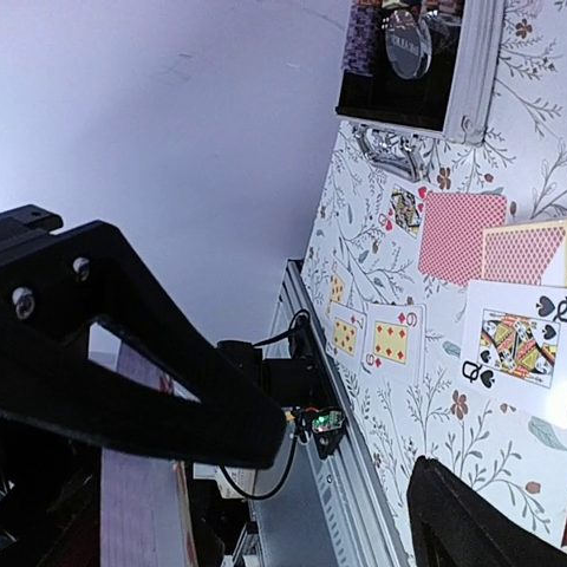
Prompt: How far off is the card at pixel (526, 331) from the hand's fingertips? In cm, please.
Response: About 15.3 cm.

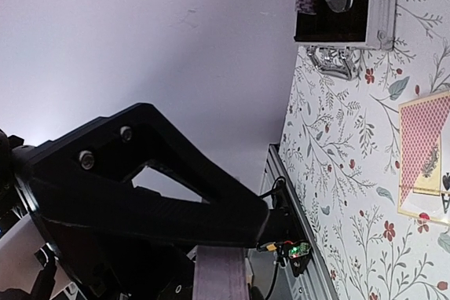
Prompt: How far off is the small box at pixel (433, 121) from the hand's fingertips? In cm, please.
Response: About 17.9 cm.

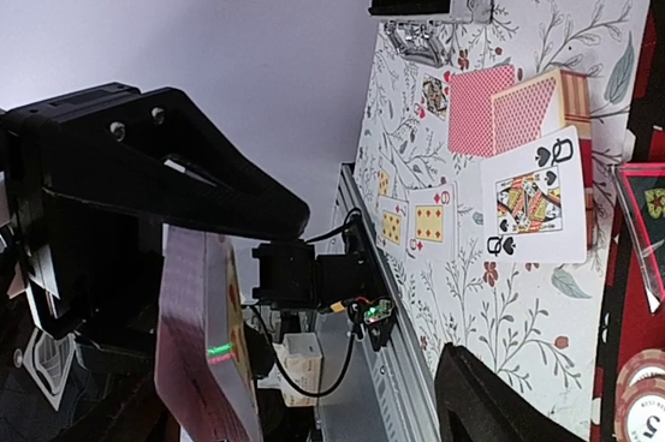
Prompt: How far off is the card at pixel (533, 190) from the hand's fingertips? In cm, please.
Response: About 15.7 cm.

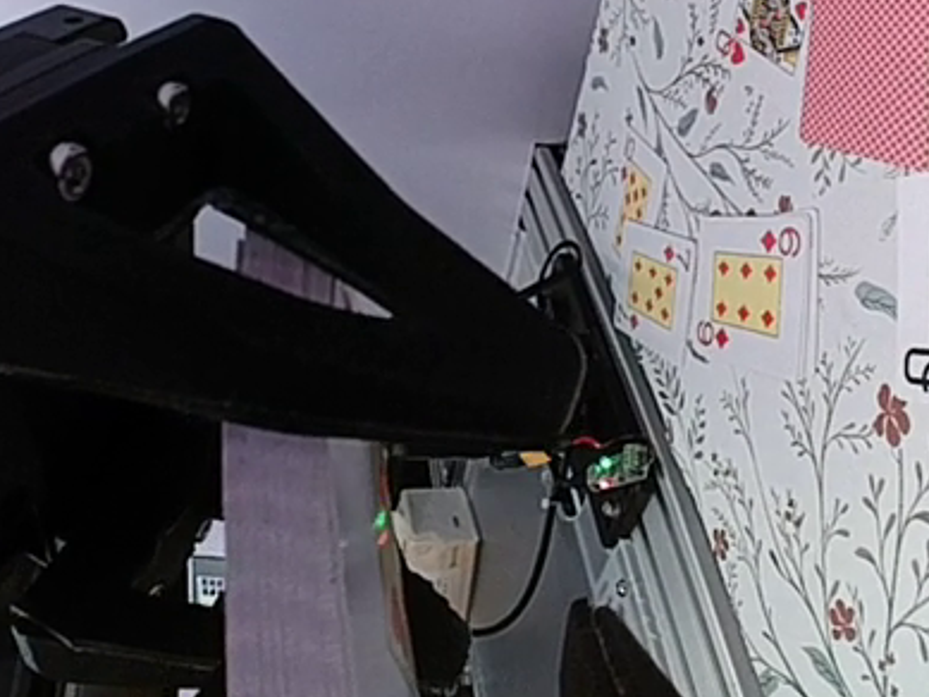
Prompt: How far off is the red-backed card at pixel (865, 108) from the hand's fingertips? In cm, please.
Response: About 23.3 cm.

